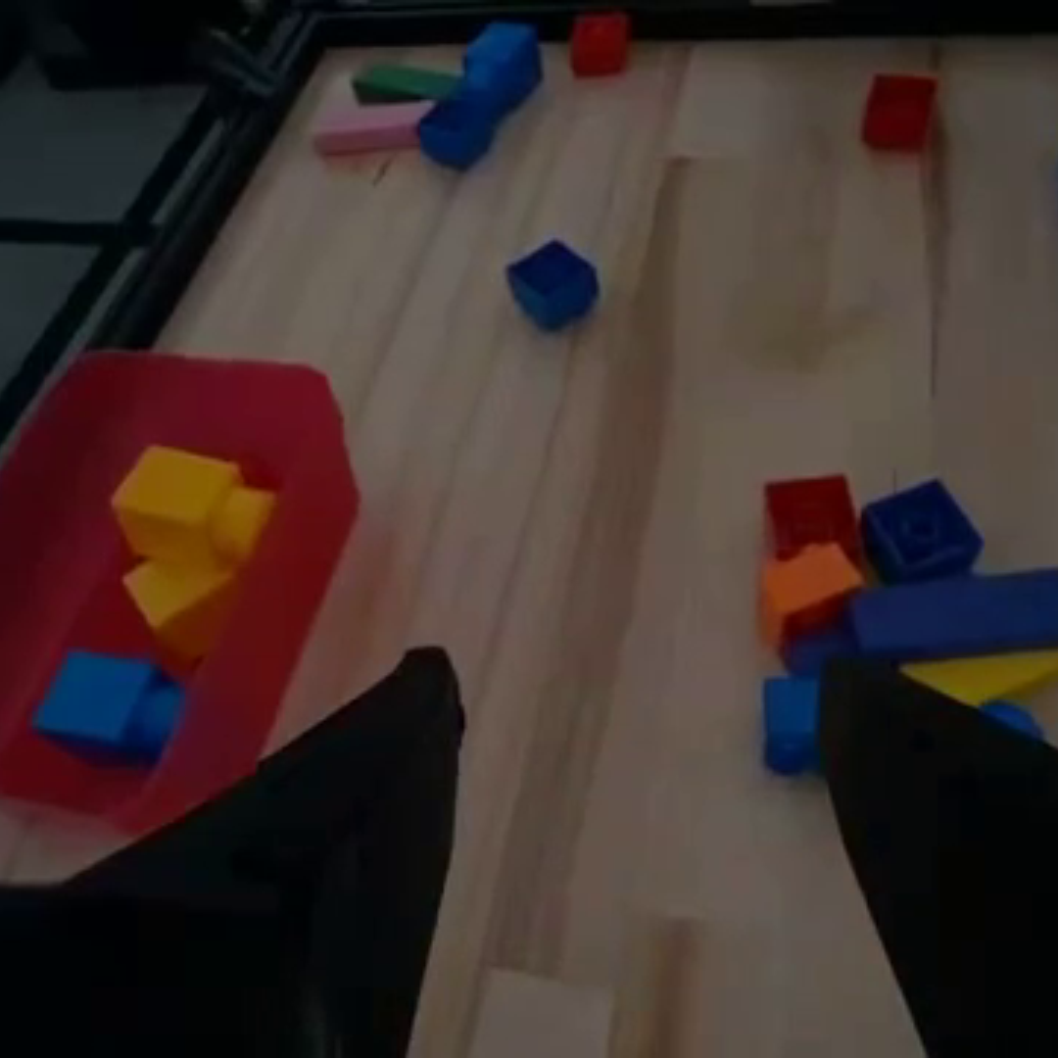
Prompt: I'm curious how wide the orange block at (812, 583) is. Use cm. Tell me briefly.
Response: The orange block at (812, 583): about 2.6 cm.

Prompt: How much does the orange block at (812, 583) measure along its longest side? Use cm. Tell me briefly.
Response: Roughly 3.7 cm.

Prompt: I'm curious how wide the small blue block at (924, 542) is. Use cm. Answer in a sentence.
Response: That'd be about 3.9 cm.

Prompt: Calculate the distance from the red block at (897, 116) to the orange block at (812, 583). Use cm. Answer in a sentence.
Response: It's about 29.4 cm.

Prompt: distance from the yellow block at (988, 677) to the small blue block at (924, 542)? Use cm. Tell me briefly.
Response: Straight line: 5.3 cm.

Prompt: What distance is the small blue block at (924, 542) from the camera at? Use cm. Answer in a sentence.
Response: Its depth is about 34.8 cm.

